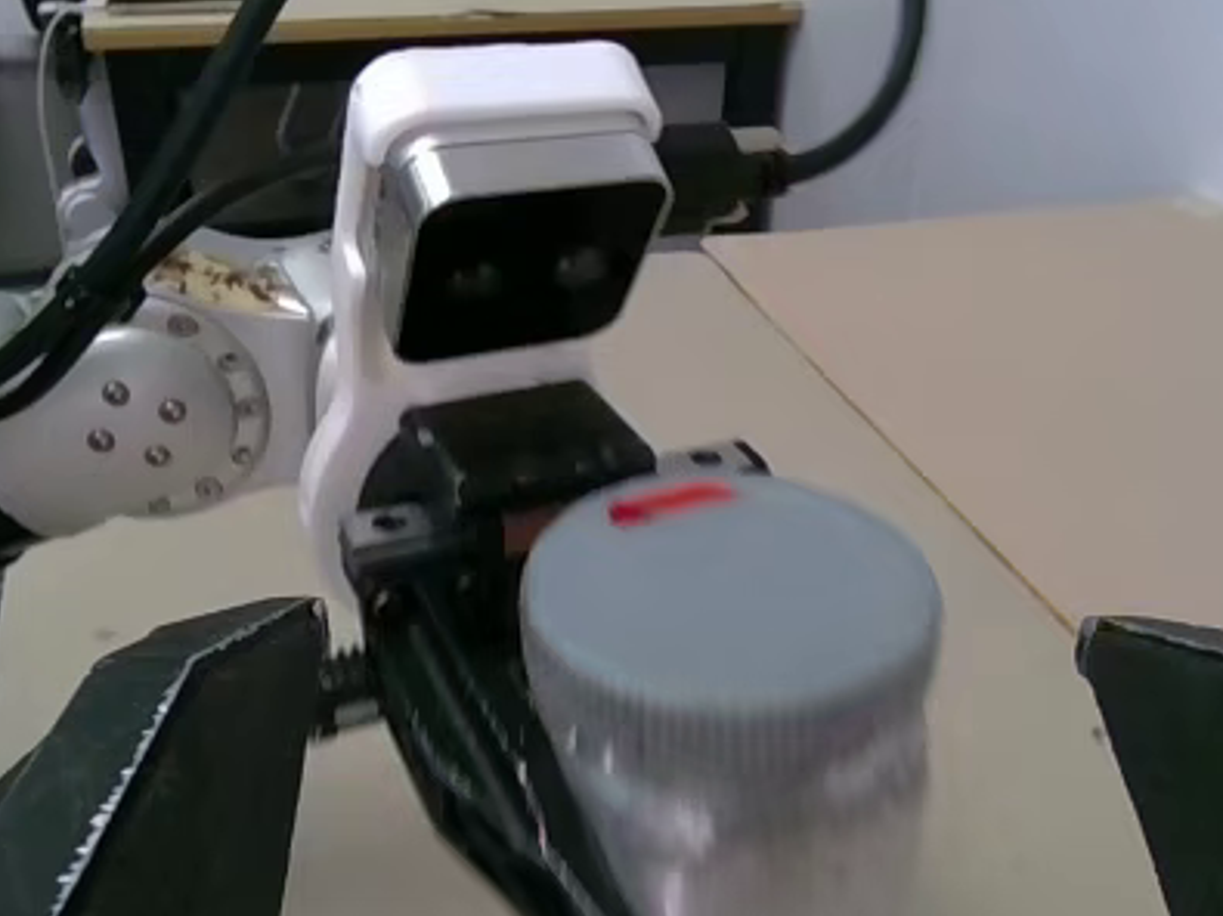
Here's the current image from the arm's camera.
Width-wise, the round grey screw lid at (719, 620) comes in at 4.3 centimeters.
